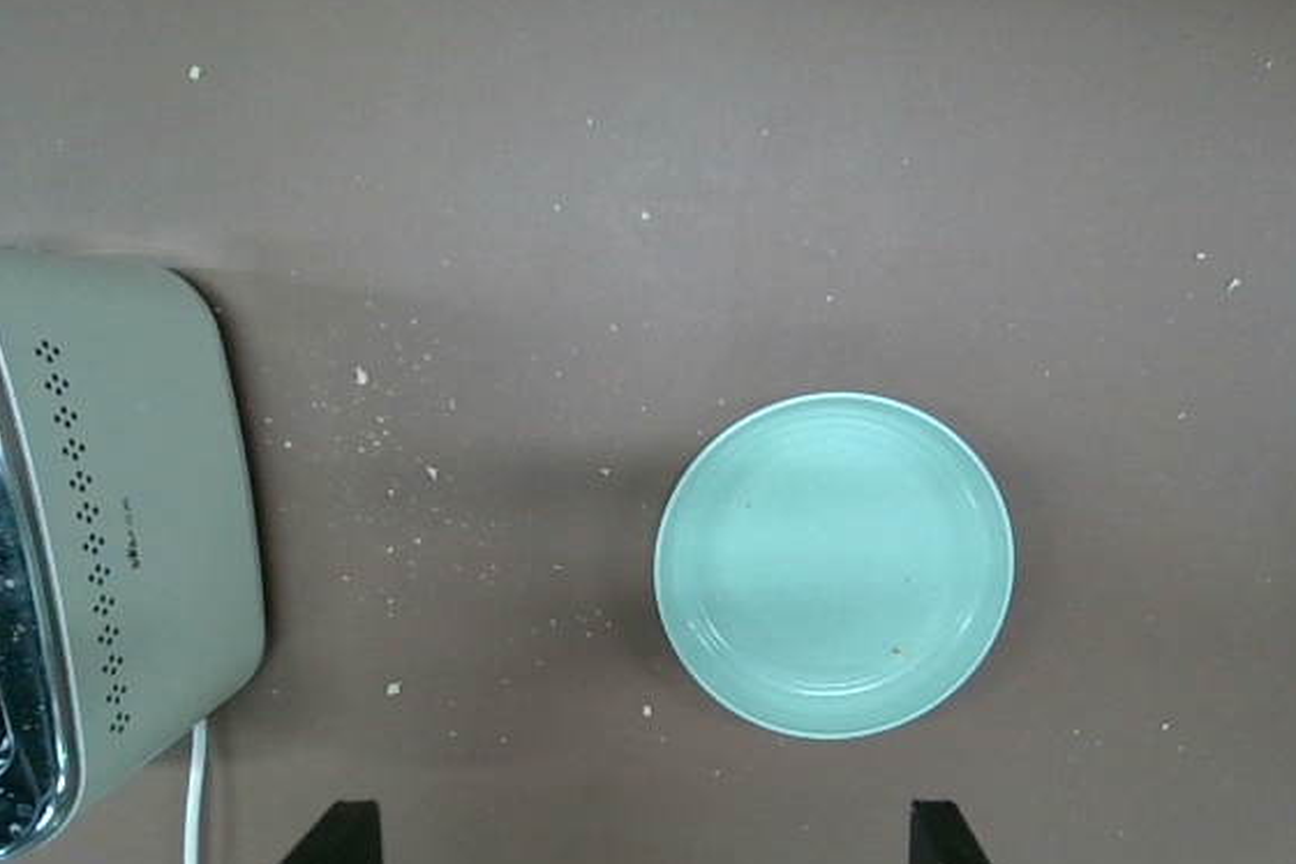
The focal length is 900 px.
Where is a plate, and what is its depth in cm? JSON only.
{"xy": [839, 553], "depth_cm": 51.0}
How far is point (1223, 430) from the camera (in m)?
0.503
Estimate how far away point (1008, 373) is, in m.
0.497
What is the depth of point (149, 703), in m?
0.398
